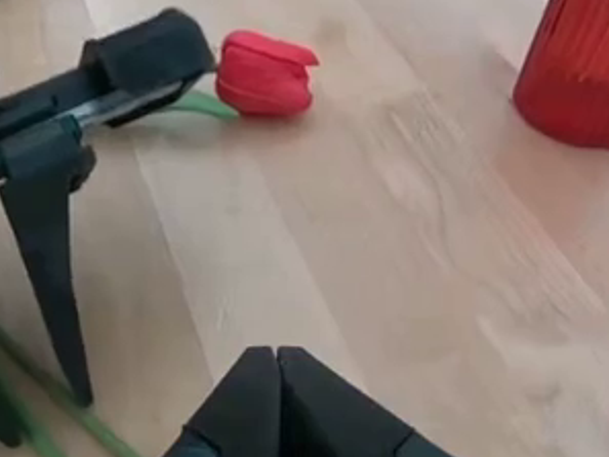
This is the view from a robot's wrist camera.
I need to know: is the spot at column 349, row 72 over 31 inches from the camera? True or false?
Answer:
False
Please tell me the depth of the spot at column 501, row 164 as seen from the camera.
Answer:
0.295 meters
